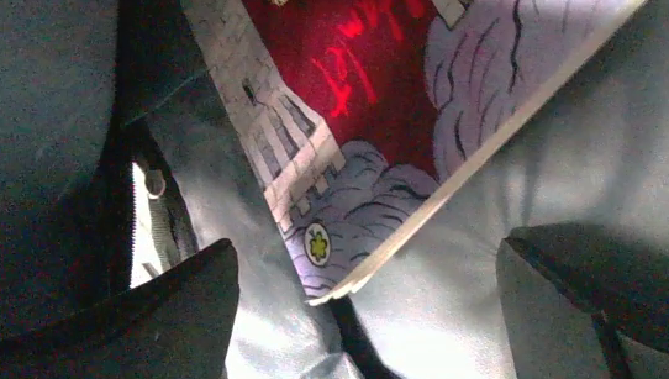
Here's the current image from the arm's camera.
If I'm looking through this camera, how far away is the point at <154, 306>? Measure in centimeters.
Depth: 9.8 centimeters.
How far away from the viewer does the point at <461, 141> sit? Measure in centimeters.
Around 12.3 centimeters.
Please tell me the depth of the point at <598, 191> as seen from the camera. Measure in centimeters.
Somewhere near 13.1 centimeters.
Is the point at <607, 163> nearer to the point the photo was taken from than the point at <56, 143>?
Yep
For this image, determine the depth of the point at <507, 159>. Measure in centimeters.
It's 14.8 centimeters away.
Need depth of the point at <109, 248> from the camera. Measure in centimeters.
Around 21.2 centimeters.
